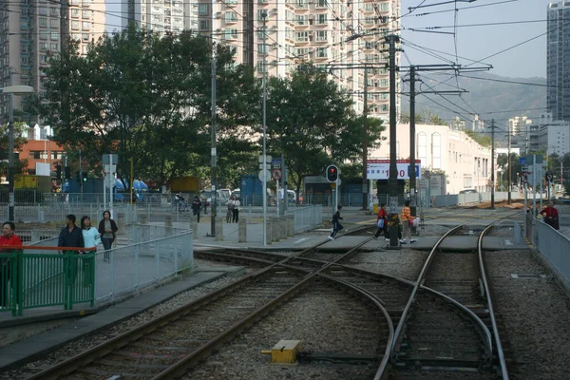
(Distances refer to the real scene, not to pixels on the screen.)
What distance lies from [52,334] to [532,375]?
271 inches

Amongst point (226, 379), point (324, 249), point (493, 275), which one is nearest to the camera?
point (226, 379)

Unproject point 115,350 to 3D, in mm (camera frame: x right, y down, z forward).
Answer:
(-2339, 2208, 11359)

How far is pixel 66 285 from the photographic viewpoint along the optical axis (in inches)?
547

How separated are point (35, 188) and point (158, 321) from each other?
5686 centimetres

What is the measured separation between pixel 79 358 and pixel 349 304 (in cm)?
725

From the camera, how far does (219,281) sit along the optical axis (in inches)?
826

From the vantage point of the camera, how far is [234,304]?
54.5 feet

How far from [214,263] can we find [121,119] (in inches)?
1445

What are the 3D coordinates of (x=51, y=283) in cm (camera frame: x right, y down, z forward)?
(-381, 153, 1346)

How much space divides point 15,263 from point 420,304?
7727mm

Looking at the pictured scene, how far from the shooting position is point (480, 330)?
12.7 metres

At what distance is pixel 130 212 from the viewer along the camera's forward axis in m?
45.8

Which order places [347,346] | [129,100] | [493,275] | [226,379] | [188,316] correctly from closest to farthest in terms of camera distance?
[226,379]
[347,346]
[188,316]
[493,275]
[129,100]

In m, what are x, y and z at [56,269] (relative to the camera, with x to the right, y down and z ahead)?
(-3.78, 1.31, 13.61)

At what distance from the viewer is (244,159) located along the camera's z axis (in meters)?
64.2

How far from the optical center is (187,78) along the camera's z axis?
6162 centimetres

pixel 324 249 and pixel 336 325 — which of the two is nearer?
pixel 336 325

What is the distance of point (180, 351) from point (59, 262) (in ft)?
10.8

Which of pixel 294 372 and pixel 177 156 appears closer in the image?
pixel 294 372

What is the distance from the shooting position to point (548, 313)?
15.0 metres

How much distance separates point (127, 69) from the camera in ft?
194
